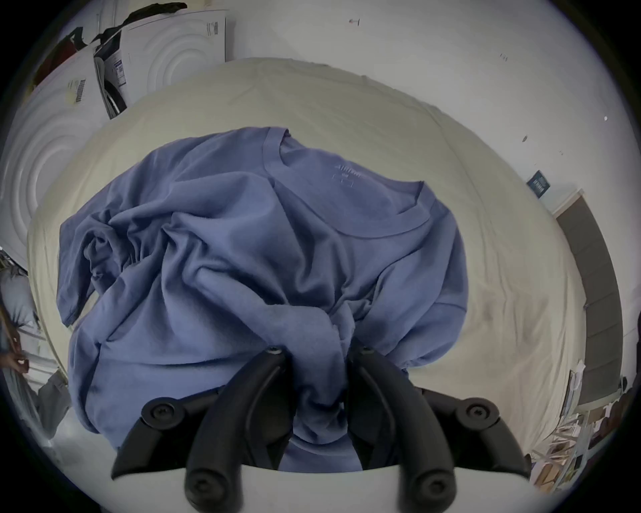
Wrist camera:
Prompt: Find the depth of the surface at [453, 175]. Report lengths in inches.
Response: 8.9in.

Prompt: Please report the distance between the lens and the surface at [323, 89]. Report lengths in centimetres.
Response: 28.5cm.

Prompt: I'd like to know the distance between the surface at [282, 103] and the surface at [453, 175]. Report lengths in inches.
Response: 11.1in.

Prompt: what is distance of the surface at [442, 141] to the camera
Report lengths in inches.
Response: 11.5in.

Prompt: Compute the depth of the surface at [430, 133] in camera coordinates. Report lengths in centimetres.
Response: 29.3cm.

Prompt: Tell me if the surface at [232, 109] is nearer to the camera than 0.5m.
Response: Yep.

